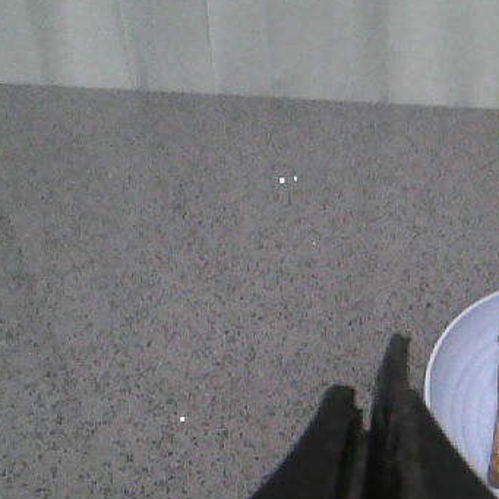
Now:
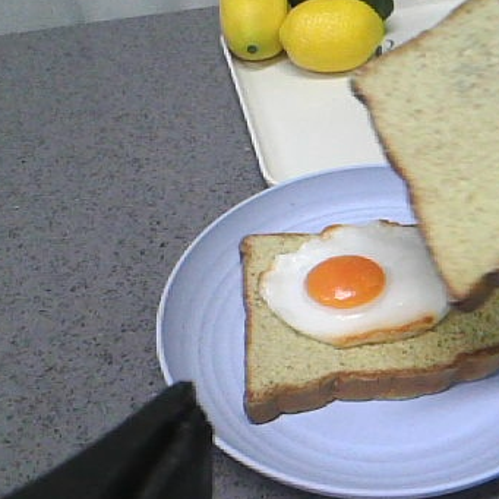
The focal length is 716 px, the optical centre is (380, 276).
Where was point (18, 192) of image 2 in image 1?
[316, 231]
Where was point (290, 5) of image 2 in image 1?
out of view
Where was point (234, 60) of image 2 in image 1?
out of view
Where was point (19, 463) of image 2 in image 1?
hidden
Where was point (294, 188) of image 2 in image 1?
out of view
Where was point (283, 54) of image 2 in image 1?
out of view
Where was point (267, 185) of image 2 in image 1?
out of view
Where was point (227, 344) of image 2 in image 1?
[477, 408]
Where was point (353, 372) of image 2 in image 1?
out of view
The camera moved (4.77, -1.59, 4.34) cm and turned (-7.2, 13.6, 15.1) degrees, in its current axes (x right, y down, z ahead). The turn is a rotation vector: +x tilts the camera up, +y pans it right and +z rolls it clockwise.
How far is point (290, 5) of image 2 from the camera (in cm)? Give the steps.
In image 1: out of view, so can't triangulate
Depth by eye ≈ 58.9 cm
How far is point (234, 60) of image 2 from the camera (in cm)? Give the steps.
In image 1: out of view, so can't triangulate
Depth by eye ≈ 60.7 cm
